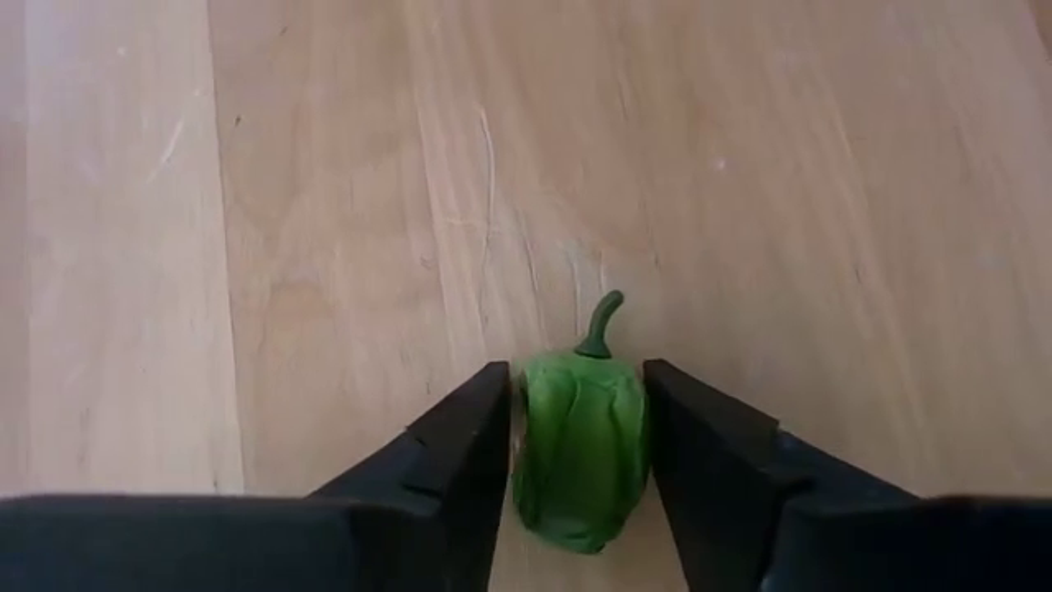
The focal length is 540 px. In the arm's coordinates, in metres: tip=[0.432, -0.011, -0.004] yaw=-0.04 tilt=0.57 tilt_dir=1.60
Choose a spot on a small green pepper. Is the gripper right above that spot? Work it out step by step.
Small green pepper: pixel (579, 453)
Going straight down, the gripper lands at: (579, 394)
Offset right in the picture ≈ -0.002 m
Offset up in the picture ≈ -0.011 m
Picture right, in the arm's axes = (cos(yaw), sin(yaw)) = (cos(-0.04), sin(-0.04)) = (0.999, -0.040)
Picture up, in the arm's axes = (-sin(yaw), cos(yaw)) = (0.040, 0.999)
Move = offset right * picture right + offset up * picture up = -0.002 * (0.999, -0.040) + (-0.011) * (0.040, 0.999) = (-0.002, -0.011) m
Target = tip + move = (0.432, -0.011) + (-0.002, -0.011) = (0.430, -0.022) m
Distance to move = sqrt((-0.002)^2 + (-0.011)^2) = 0.011 m
Lined up (within 0.02 m)? 0.011 < 0.02, so yes
